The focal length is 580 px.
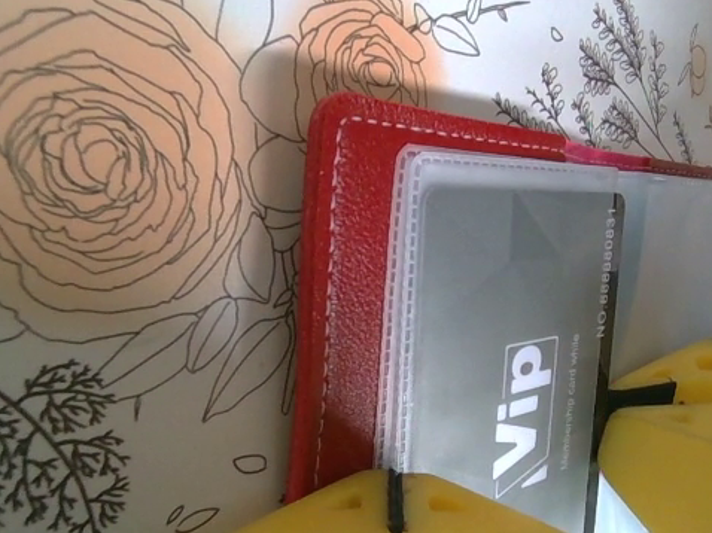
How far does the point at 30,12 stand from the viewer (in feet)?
0.214

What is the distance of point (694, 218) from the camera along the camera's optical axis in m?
0.143

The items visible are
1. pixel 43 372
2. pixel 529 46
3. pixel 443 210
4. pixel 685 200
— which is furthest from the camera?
pixel 685 200

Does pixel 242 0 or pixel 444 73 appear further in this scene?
pixel 444 73

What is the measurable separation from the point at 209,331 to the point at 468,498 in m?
0.042

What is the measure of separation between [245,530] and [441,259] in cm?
4.8

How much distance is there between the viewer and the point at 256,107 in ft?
0.268

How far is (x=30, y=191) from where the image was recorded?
2.61 inches

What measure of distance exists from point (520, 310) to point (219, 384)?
0.054 m

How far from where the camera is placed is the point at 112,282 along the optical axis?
72 mm

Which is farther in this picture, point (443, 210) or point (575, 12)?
point (575, 12)

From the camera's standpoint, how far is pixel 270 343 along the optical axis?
0.281 ft

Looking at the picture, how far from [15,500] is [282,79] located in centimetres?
6.3

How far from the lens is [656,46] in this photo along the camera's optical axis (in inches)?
5.75

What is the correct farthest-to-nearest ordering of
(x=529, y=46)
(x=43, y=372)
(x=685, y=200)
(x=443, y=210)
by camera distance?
(x=685, y=200), (x=529, y=46), (x=443, y=210), (x=43, y=372)

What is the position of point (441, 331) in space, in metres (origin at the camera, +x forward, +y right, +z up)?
(0.093, 0.014, -0.010)

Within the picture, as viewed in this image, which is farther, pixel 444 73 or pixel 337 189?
pixel 444 73

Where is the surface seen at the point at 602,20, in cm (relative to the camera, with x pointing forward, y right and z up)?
(13.1, 5.6, 5.6)

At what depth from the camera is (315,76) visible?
0.087 meters

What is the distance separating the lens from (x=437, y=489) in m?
0.082

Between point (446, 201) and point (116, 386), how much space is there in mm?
53

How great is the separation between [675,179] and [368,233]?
9.3 cm

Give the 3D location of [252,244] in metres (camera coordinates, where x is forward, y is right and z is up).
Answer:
(0.083, -0.014, 0.003)
